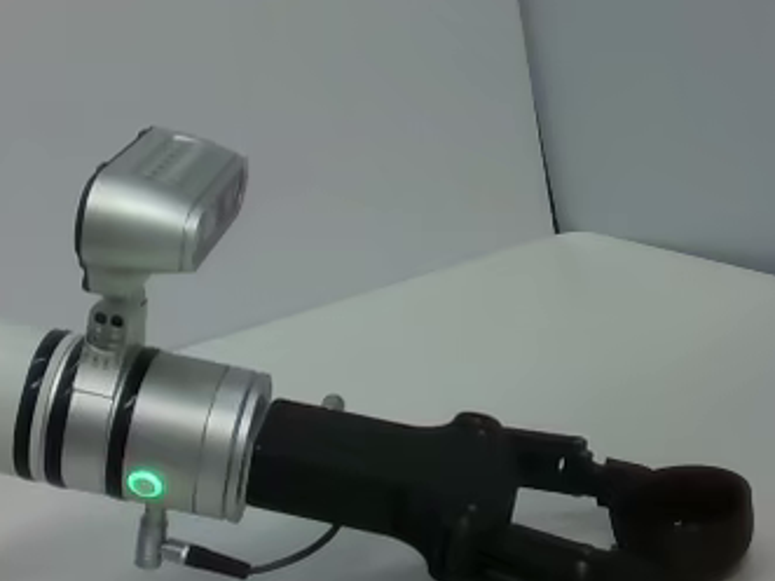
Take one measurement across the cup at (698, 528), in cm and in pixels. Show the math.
Actual size ≈ 5.1 cm
Edges: (612, 528), (752, 528)
Size in pixels = 752 - 612 = 140 px
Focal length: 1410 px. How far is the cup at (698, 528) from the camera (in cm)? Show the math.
Distance = focal length * actual size / size in pixels = 1410 * 5.1 / 140 = 51.4 cm
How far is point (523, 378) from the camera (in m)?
0.749
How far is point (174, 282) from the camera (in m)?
0.912
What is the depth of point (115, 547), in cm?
63.5
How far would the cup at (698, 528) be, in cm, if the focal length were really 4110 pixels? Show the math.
Distance = focal length * actual size / size in pixels = 4110 * 5.1 / 140 = 149.7 cm
